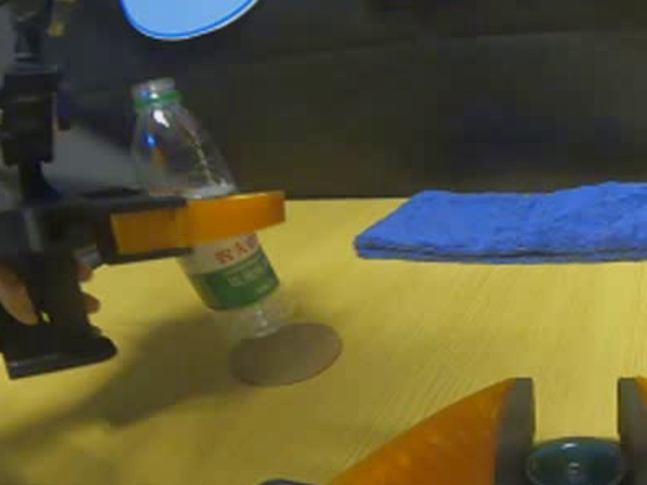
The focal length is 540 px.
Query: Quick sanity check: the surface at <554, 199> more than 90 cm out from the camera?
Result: nope
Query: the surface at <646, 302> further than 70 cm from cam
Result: nope
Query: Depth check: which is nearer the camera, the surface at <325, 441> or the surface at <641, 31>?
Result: surface at <325, 441>
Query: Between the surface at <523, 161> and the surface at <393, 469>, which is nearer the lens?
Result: surface at <393, 469>
